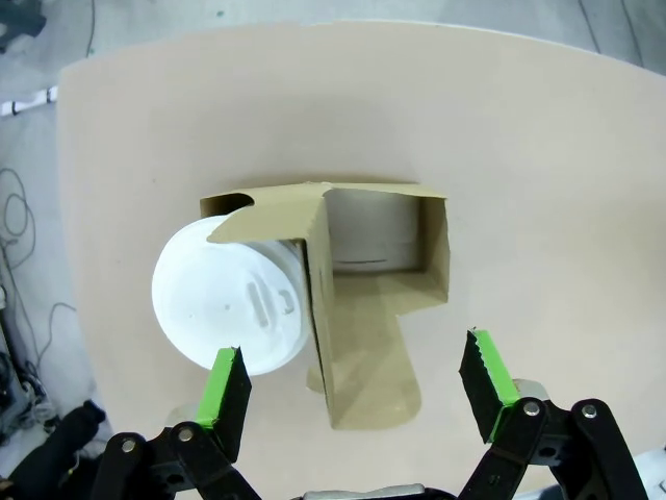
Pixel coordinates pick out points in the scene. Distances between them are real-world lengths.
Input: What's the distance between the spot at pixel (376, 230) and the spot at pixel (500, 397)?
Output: 26.9 cm
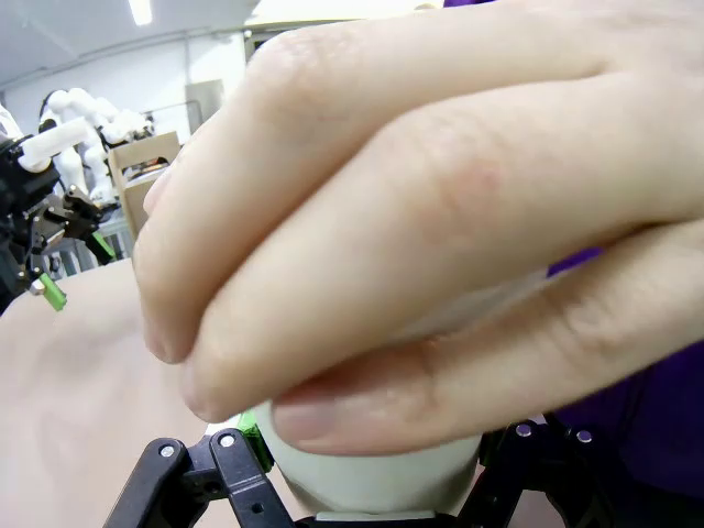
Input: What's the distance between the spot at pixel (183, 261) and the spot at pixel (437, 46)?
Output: 5.3 cm
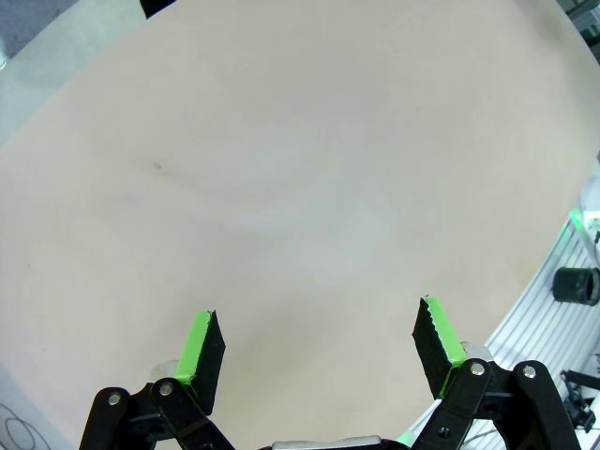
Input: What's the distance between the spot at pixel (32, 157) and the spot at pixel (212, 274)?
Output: 26.7 cm
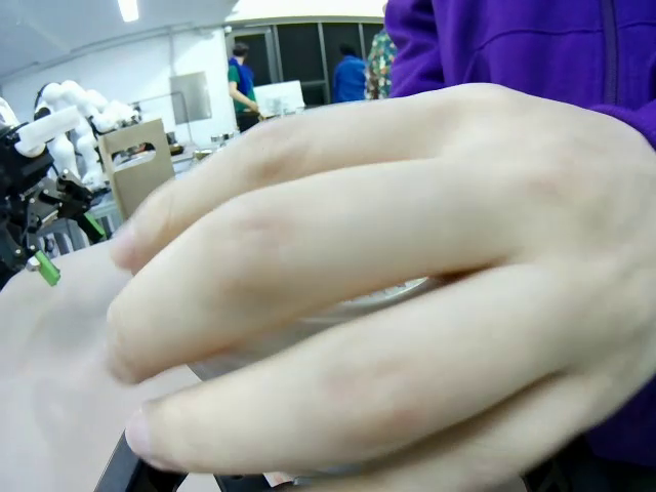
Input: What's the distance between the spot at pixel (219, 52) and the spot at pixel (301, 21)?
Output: 156.4 cm
